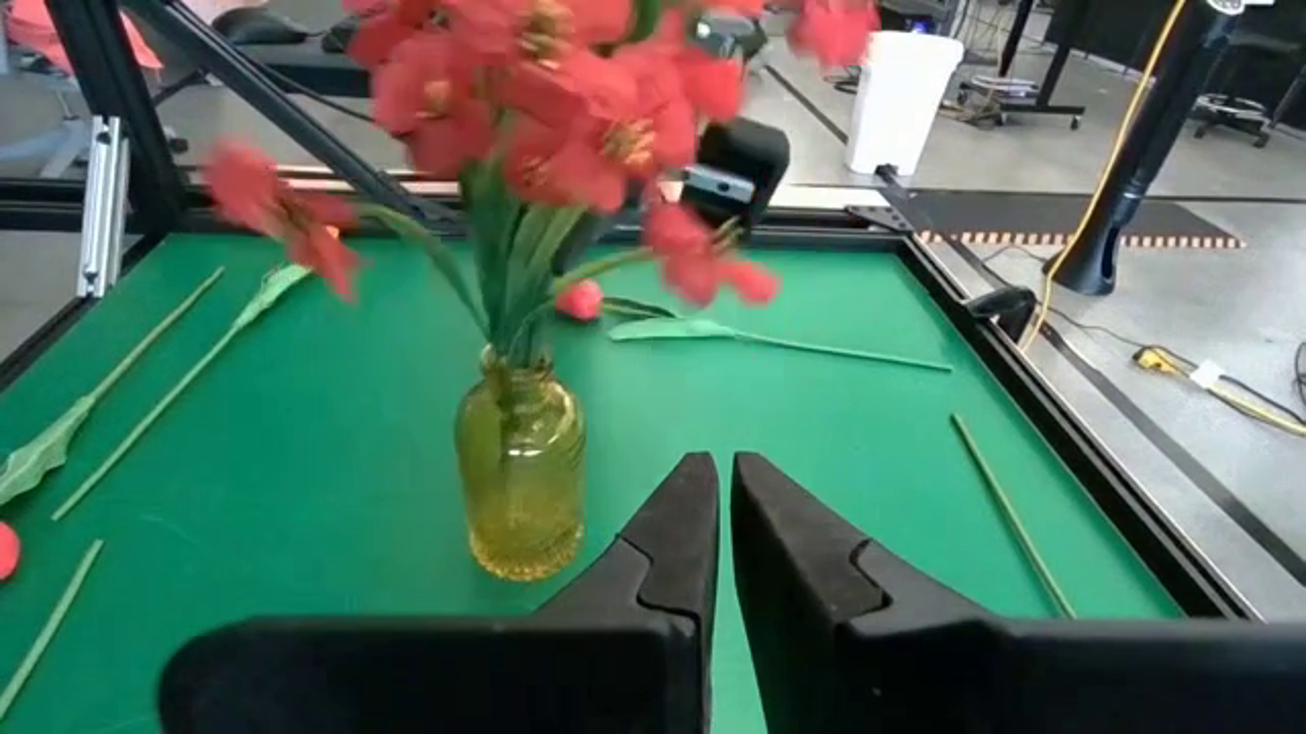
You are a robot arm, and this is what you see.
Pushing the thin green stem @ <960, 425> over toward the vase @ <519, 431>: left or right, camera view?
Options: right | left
left
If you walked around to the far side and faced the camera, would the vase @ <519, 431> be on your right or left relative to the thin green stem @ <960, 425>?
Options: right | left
right
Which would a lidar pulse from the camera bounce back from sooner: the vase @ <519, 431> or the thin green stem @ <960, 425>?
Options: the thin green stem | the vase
the vase
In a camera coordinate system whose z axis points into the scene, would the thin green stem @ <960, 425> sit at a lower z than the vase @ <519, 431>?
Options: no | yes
no
